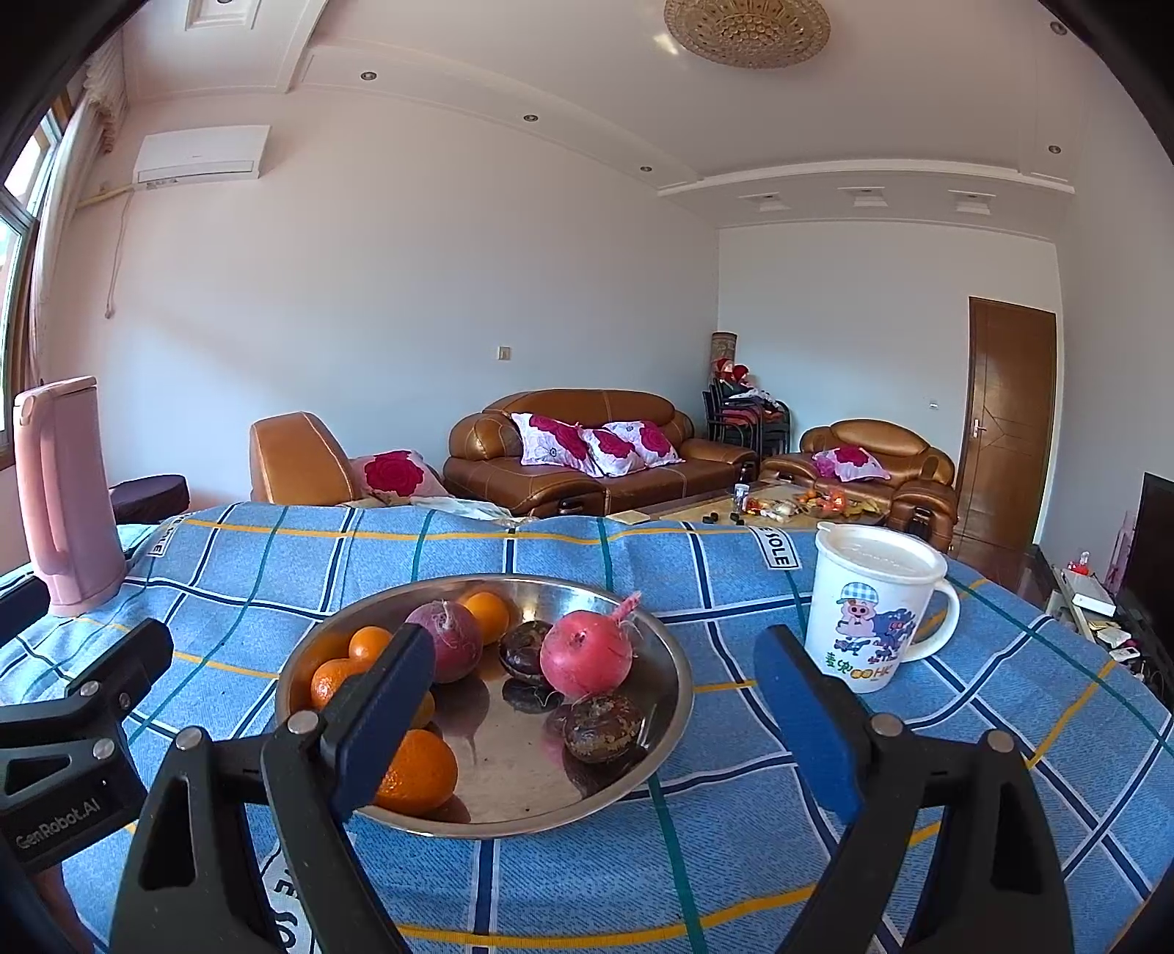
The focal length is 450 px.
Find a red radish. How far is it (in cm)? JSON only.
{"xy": [585, 657], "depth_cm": 22.6}
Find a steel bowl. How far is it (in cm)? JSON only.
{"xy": [519, 783], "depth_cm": 19.0}
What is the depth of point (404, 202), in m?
2.096
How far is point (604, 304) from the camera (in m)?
3.323
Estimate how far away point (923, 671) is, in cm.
25.0
